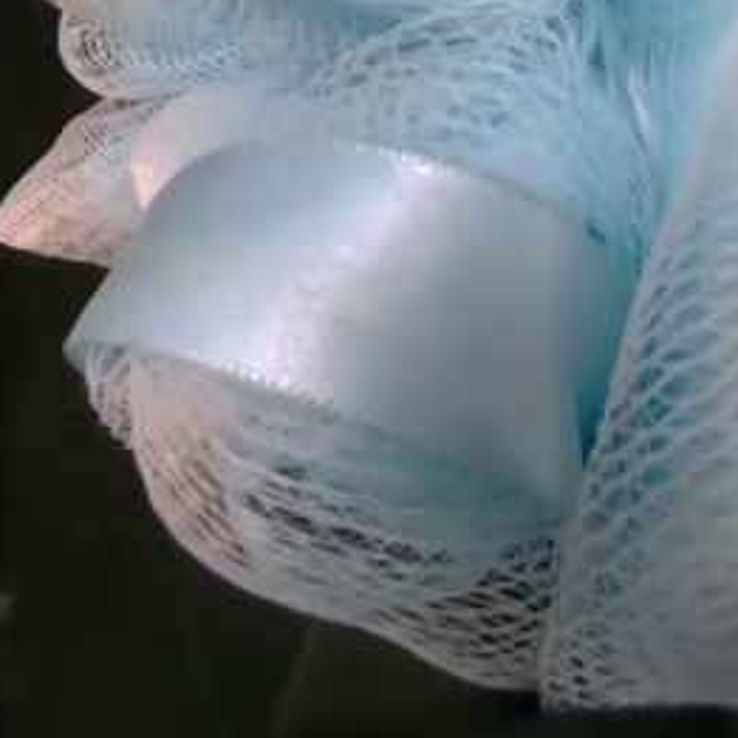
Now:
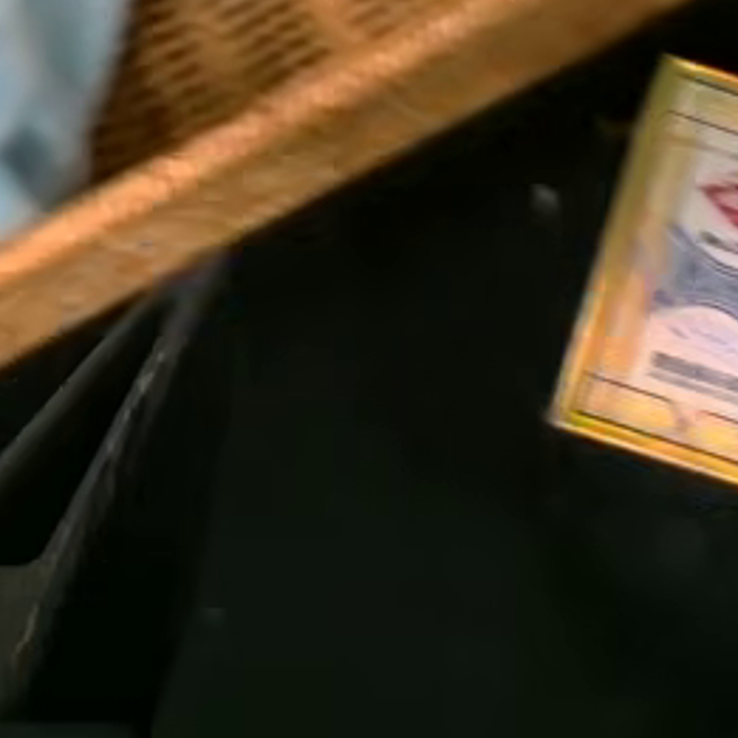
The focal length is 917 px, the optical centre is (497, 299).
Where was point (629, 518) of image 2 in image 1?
out of view
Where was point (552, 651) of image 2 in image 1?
out of view
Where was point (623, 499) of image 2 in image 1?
out of view
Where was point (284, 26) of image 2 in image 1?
out of view
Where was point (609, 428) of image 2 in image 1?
out of view
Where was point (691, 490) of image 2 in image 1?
out of view
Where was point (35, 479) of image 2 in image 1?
on the gripper
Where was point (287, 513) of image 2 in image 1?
out of view
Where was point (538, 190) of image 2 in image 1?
out of view
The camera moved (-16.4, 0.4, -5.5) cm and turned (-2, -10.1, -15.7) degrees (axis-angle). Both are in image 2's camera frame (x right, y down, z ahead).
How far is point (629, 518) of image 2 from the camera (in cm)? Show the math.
Match in image 1: out of view, so can't triangulate
Depth ≈ 23.4 cm
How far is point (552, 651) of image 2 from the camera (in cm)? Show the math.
Match in image 1: out of view, so can't triangulate
Depth ≈ 23.1 cm
